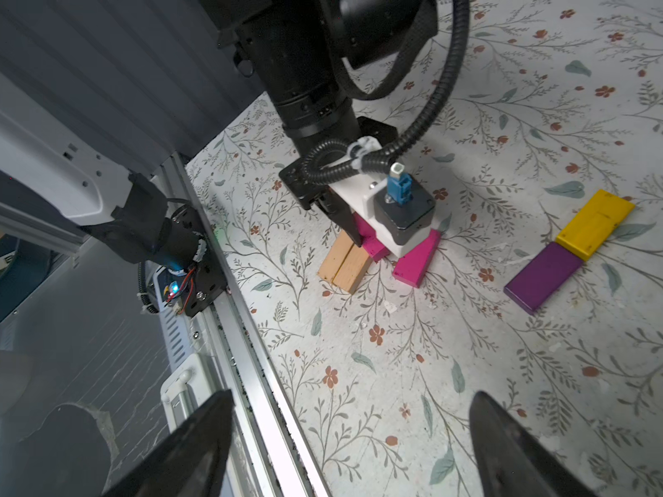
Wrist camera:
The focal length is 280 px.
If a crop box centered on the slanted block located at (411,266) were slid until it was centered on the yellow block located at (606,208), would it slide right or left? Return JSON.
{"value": "right"}
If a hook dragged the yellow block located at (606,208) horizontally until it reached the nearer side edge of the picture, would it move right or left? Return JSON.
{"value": "right"}
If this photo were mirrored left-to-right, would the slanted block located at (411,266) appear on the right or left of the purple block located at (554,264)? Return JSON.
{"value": "right"}
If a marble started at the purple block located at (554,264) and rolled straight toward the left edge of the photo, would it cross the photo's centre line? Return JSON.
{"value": "yes"}
